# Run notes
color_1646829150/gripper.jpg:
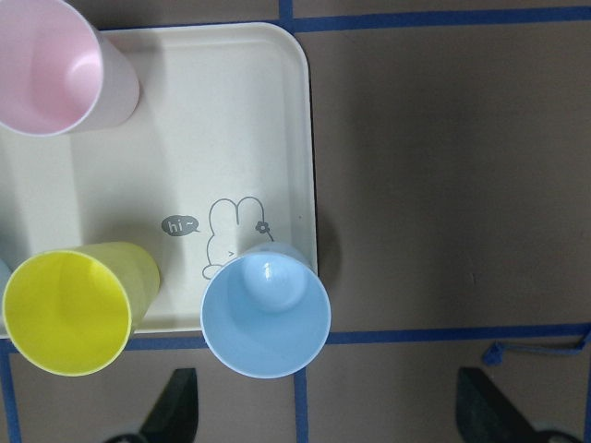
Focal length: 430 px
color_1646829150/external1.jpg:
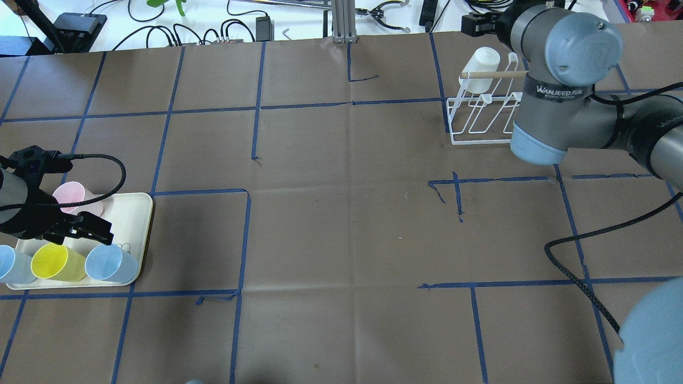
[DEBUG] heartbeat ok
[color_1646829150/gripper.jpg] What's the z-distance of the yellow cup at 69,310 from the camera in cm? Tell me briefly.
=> Measured from the camera, the yellow cup at 69,310 is 29.8 centimeters away.
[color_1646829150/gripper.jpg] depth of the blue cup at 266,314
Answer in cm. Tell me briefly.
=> The distance from the camera to the blue cup at 266,314 is 32.9 centimeters.
